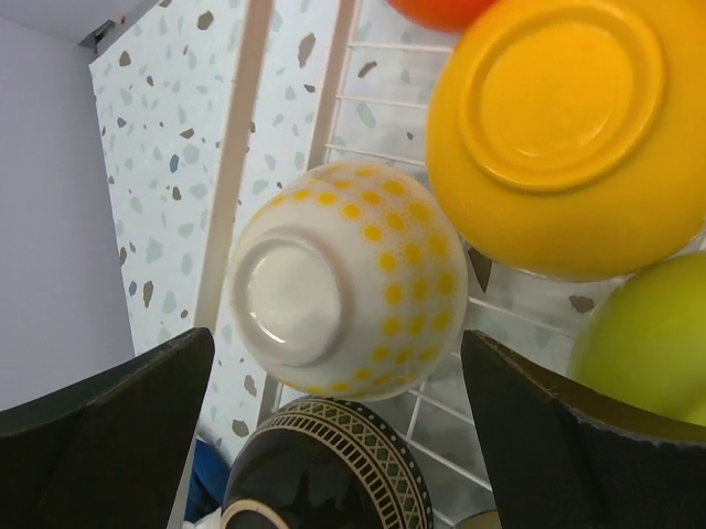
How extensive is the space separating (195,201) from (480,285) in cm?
24.5

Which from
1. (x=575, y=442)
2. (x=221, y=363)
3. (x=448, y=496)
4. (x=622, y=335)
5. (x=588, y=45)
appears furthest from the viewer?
(x=221, y=363)

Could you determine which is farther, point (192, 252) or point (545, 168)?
point (192, 252)

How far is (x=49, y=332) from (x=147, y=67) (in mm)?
259

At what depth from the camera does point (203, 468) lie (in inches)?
13.21

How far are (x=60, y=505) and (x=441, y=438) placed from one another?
0.211 meters

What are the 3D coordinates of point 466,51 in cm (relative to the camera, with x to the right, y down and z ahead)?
(3.5, -7.2, 14.2)

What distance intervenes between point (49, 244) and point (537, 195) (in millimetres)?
450

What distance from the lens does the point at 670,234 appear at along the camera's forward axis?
127 millimetres

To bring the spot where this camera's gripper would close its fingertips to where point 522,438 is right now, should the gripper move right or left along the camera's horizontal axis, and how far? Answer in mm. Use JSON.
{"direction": "right", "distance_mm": 44}

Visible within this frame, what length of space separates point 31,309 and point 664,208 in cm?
47.1

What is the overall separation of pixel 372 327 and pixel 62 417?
0.105 meters

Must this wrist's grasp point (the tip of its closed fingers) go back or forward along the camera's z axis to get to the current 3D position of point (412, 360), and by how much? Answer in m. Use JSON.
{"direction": "forward", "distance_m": 0.032}

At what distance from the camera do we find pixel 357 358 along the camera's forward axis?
0.548ft

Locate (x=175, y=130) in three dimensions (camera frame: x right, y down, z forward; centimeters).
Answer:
(-15.8, -11.8, 36.6)

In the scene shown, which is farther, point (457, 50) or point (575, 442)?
point (457, 50)

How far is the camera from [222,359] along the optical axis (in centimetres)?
34.8

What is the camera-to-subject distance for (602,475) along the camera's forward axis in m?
0.065

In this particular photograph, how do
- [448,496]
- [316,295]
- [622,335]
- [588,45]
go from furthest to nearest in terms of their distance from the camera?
1. [448,496]
2. [316,295]
3. [622,335]
4. [588,45]

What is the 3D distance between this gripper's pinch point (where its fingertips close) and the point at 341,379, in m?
0.032

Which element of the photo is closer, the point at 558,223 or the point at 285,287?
the point at 558,223

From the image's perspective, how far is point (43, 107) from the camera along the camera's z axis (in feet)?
1.396

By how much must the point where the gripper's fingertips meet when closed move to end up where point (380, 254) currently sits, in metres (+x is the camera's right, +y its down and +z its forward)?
(0.016, -0.030, 0.015)

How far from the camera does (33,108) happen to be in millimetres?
419

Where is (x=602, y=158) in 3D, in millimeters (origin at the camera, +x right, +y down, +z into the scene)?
(63, -29, 111)

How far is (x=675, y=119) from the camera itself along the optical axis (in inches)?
4.29

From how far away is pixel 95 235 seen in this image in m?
0.443
